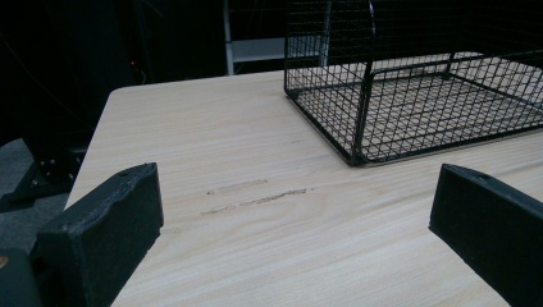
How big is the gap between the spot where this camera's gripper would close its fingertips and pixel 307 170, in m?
0.168

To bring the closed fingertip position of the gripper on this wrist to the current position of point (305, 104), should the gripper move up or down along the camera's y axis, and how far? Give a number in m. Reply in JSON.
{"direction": "up", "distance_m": 0.081}

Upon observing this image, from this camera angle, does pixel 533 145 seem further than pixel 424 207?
Yes

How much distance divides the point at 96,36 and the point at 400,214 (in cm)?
150.5

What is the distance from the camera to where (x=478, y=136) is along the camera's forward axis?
0.329 meters

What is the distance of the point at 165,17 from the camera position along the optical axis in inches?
70.83

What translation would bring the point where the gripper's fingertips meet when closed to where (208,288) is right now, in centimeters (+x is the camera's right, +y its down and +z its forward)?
(-5.0, 7.8, 6.2)

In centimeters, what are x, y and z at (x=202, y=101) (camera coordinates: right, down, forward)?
(-10.7, -8.1, 43.1)

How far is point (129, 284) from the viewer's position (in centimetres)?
17.8

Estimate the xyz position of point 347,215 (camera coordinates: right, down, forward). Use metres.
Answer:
(0.062, 0.051, 0.227)

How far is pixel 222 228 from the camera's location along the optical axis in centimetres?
21.8

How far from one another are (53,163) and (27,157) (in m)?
0.423

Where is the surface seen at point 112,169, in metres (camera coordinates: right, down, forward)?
(-0.166, 0.016, 0.287)

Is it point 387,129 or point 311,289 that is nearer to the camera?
point 311,289

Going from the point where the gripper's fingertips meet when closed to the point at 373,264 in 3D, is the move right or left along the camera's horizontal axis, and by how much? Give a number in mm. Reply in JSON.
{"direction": "right", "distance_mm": 60}

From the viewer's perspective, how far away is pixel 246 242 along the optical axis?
0.206m

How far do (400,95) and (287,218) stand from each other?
321 millimetres

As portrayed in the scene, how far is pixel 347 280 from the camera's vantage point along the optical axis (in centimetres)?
17.9

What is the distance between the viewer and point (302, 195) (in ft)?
0.816

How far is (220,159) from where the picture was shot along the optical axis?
299 millimetres

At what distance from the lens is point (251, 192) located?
253 mm

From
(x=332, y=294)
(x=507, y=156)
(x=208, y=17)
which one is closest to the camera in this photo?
(x=332, y=294)

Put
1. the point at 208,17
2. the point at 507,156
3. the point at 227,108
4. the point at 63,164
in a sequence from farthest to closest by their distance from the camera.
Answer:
1. the point at 208,17
2. the point at 63,164
3. the point at 227,108
4. the point at 507,156

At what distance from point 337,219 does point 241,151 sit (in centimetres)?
13.5

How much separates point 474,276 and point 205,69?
2125mm

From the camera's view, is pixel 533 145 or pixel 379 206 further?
pixel 533 145

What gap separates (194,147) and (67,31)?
131.3 centimetres
